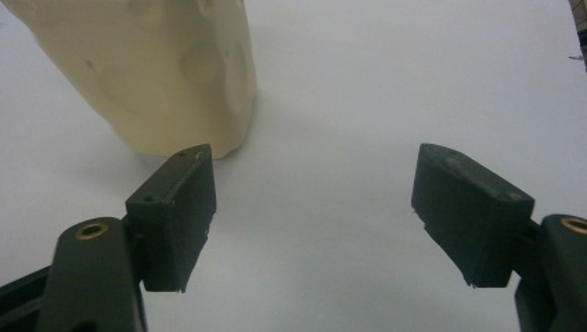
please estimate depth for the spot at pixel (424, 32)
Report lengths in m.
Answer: 0.263 m
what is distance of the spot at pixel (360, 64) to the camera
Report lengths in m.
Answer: 0.243 m
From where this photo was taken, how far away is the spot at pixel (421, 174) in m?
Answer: 0.097 m
